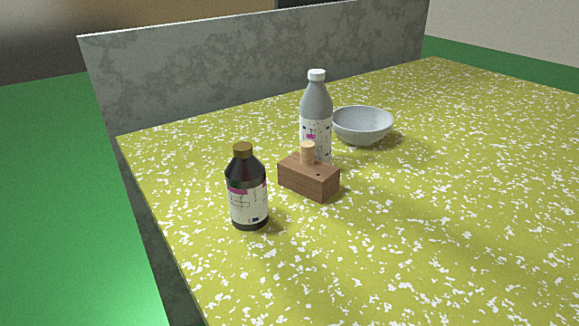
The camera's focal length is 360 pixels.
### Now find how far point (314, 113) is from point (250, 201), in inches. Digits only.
8.1

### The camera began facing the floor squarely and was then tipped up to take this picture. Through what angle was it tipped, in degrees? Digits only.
58

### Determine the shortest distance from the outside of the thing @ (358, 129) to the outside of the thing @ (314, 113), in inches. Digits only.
2.4

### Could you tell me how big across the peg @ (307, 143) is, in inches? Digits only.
1.0

